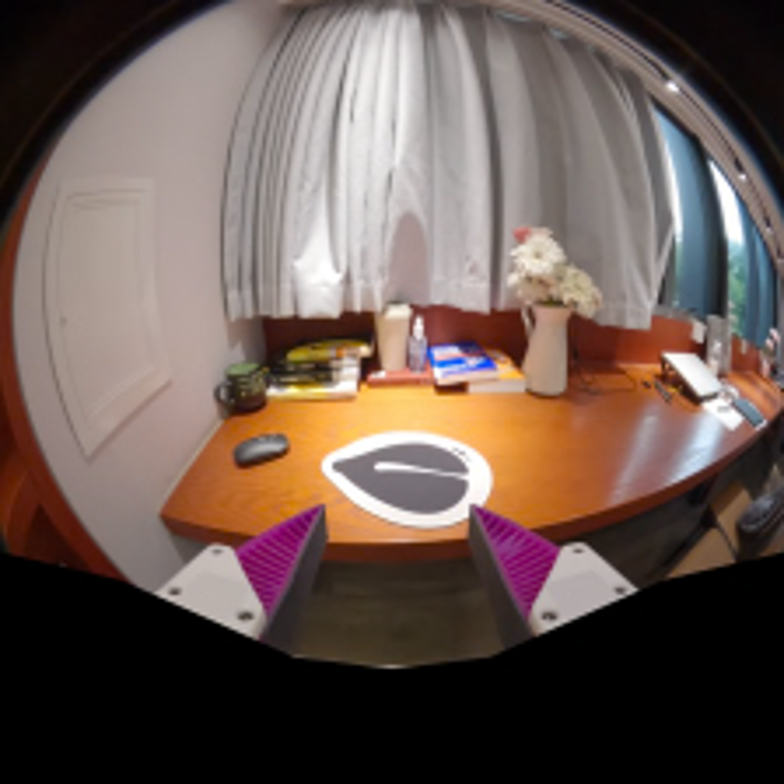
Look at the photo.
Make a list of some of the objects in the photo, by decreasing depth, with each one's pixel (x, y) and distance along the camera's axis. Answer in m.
book: [379, 379], 0.743 m
book: [330, 348], 0.742 m
book: [463, 362], 0.737 m
clear plastic bottle: [418, 341], 0.724 m
book: [341, 369], 0.710 m
book: [509, 376], 0.700 m
book: [341, 386], 0.696 m
white pitcher vase: [544, 369], 0.667 m
dark green mug: [243, 390], 0.606 m
black computer mouse: [260, 449], 0.484 m
black and white mat: [404, 477], 0.453 m

